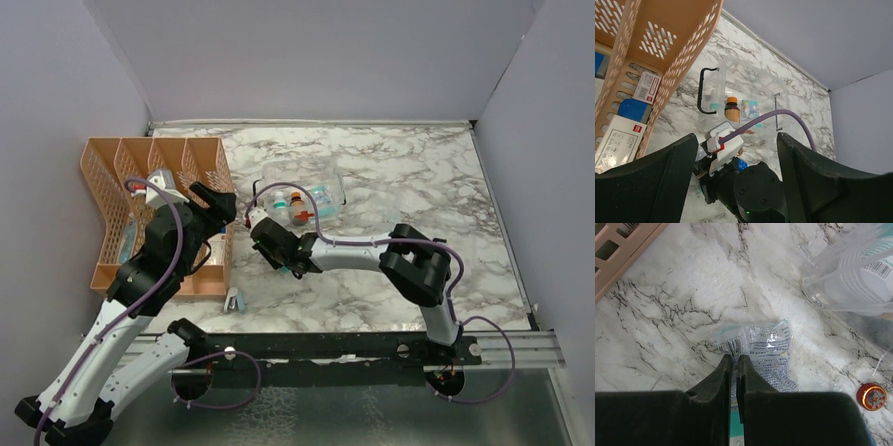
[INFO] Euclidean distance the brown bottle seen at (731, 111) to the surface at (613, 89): 10.1 inches.
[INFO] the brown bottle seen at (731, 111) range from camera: 18.7 inches.
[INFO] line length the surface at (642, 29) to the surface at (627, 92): 5.2 inches.
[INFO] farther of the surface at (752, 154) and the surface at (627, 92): The surface at (752, 154).
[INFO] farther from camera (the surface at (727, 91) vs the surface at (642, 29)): The surface at (727, 91).
